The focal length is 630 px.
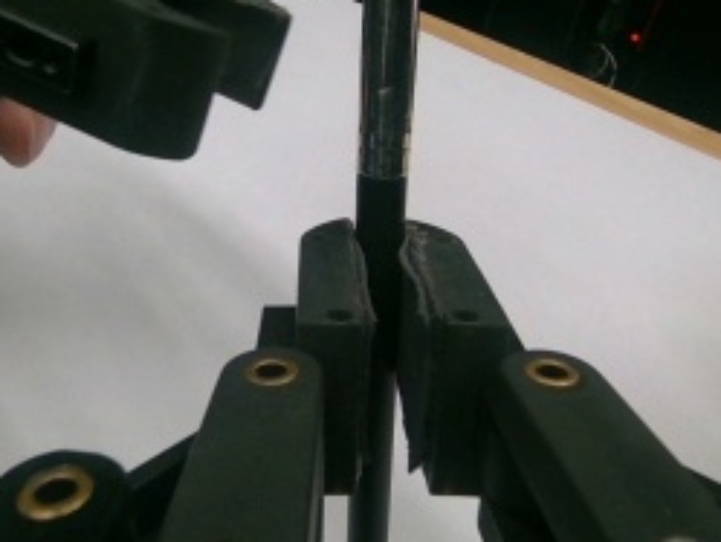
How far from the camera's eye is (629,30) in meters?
1.85

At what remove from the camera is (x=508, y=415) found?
70 millimetres

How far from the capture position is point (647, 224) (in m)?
0.32

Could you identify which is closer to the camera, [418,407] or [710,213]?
[418,407]

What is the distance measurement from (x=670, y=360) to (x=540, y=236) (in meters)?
0.08

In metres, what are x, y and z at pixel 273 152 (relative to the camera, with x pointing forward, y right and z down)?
(0.327, -0.046, -0.062)

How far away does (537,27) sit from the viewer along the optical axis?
146.1 cm

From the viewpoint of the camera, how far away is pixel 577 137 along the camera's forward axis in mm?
392

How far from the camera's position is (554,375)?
0.07m

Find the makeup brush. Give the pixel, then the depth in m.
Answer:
(386, 73), 0.085 m

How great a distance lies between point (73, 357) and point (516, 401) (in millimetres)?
175

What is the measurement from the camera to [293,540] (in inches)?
1.94

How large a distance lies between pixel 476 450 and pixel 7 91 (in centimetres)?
9.2

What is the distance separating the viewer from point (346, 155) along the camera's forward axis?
0.34 meters

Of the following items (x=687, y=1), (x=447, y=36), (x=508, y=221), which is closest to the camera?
(x=508, y=221)

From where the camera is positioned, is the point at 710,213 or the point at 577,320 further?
the point at 710,213

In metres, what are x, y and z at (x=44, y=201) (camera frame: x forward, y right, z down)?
(0.266, -0.138, -0.030)

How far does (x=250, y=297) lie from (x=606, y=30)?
6.173 ft
